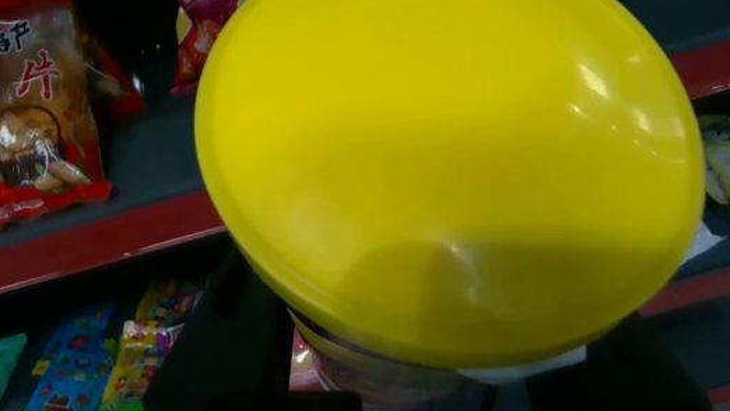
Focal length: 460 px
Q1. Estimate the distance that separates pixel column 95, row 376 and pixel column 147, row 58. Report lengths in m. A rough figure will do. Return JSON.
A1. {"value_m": 0.57}

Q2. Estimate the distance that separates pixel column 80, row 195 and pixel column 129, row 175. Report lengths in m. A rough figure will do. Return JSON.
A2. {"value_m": 0.04}

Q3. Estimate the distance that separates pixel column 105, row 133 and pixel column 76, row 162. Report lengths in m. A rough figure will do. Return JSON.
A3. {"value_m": 0.10}

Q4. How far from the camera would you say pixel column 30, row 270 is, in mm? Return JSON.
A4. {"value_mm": 419}

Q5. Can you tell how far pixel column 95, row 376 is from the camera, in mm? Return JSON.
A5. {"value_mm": 801}

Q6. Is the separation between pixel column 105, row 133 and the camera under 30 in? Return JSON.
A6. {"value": true}

